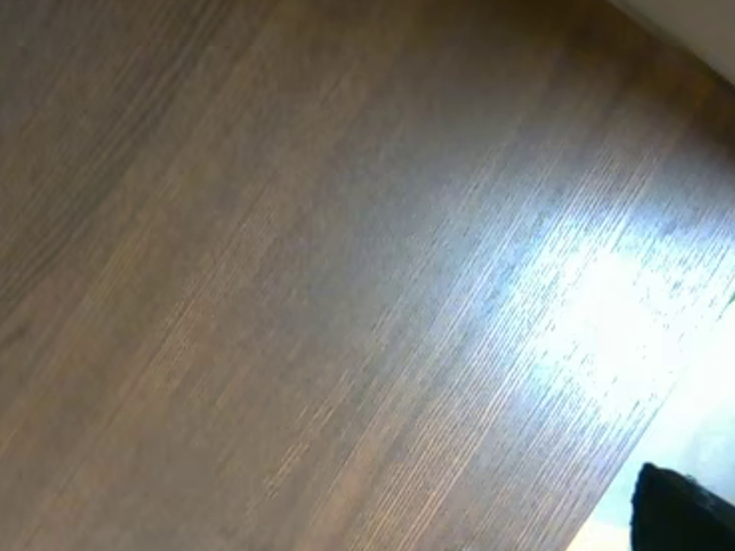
The distance between the camera and the spot at <526, 418> comes out to 46 cm.
The spot at <198, 396> sits 40 cm from the camera.
distance from the spot at <312, 500> to the spot at <188, 252> is roughly 18 cm
The distance between the lens and the spot at <250, 44> is 40 cm.
The spot at <188, 252> lies at roughly 40 cm from the camera.
The spot at <70, 204> has a depth from the camera of 38 cm.
